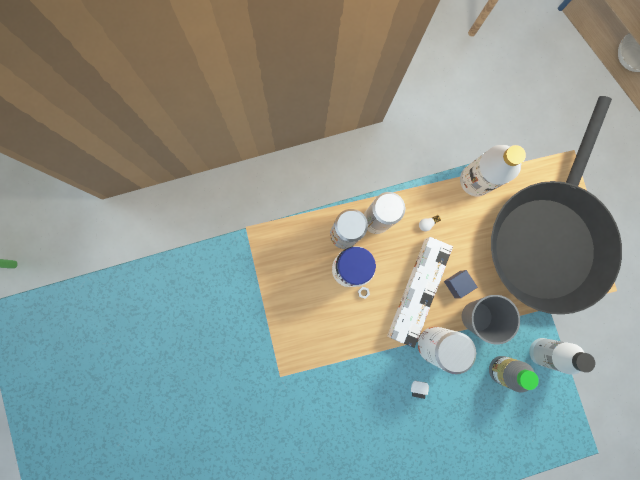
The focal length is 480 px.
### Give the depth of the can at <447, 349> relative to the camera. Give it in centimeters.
about 75.3 cm

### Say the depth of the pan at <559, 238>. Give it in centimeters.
about 90.0 cm

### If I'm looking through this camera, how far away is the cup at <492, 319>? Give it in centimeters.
about 87.5 cm

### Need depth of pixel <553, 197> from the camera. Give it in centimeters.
about 90.0 cm

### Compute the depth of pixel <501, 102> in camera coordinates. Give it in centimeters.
about 172.5 cm

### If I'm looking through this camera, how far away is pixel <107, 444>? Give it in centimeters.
about 83.5 cm

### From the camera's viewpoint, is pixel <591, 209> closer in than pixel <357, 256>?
no

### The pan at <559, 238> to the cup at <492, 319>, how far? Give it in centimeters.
about 20.2 cm

